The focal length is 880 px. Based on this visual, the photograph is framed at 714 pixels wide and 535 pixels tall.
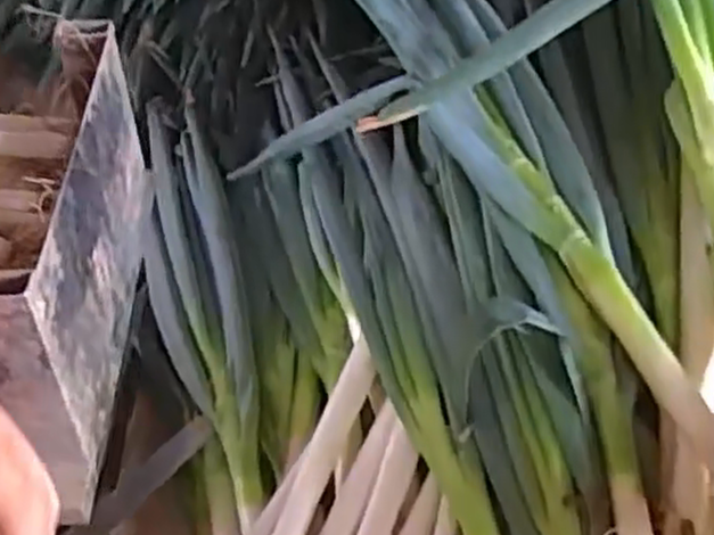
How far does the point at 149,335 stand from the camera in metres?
0.886

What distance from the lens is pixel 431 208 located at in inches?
30.82

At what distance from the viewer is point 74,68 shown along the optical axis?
68.2 centimetres

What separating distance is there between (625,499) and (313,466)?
23.6 cm

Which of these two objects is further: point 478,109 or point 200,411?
point 200,411

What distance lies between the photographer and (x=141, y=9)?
1079mm

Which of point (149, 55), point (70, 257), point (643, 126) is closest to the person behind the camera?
point (70, 257)

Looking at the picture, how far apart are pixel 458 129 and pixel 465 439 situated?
23.0 cm

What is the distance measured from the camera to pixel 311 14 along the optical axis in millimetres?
1085

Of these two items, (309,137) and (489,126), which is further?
(309,137)

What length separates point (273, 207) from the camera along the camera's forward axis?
913mm

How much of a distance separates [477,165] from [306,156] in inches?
10.37

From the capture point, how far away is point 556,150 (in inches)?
28.62

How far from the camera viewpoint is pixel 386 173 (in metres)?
0.829

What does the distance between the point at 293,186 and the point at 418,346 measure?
0.881 feet

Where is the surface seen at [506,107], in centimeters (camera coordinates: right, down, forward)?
(11.4, -12.3, 68.2)

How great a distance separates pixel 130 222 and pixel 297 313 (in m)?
0.197

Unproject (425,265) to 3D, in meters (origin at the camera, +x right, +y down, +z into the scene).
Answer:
(0.058, -0.001, 0.756)

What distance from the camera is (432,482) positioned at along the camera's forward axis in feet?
2.081

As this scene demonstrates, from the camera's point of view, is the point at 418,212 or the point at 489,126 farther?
the point at 418,212

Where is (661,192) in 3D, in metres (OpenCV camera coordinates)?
(0.265, -0.065, 0.781)

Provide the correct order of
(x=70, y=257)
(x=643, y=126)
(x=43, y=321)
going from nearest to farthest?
1. (x=43, y=321)
2. (x=70, y=257)
3. (x=643, y=126)

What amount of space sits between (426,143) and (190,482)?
36.0cm
